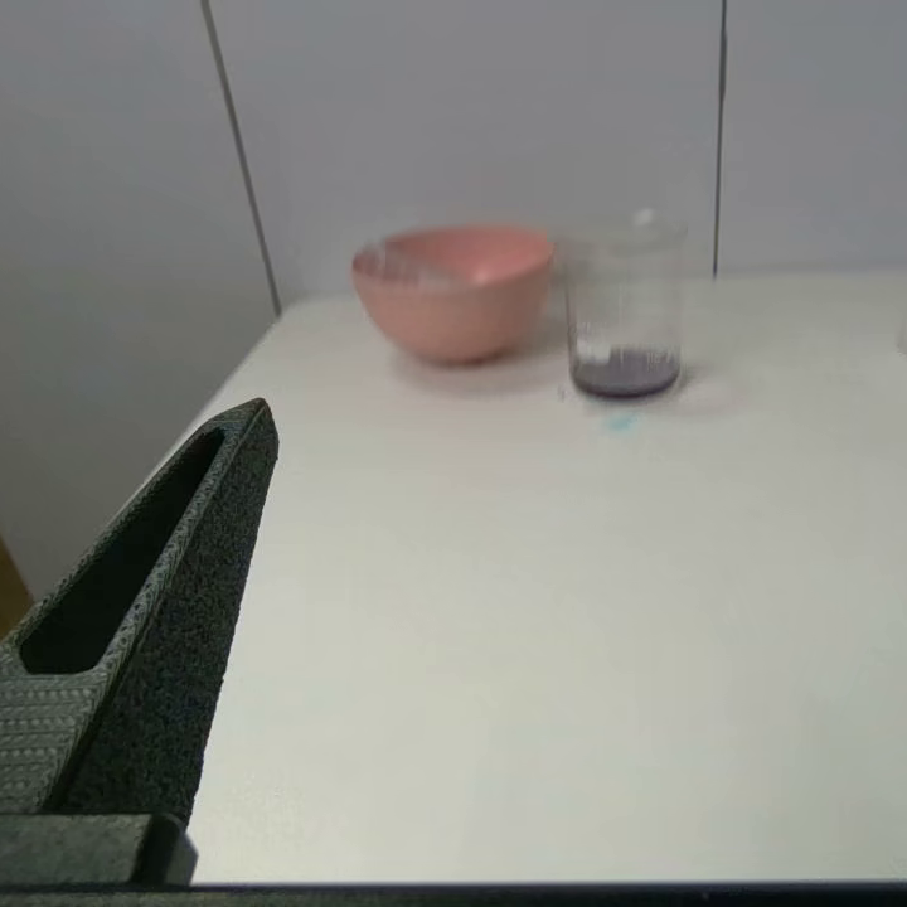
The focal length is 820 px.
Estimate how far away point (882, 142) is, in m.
0.67
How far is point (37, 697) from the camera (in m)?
0.07
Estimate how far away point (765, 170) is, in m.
0.69
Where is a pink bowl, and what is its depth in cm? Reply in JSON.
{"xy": [454, 313], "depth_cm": 54.8}
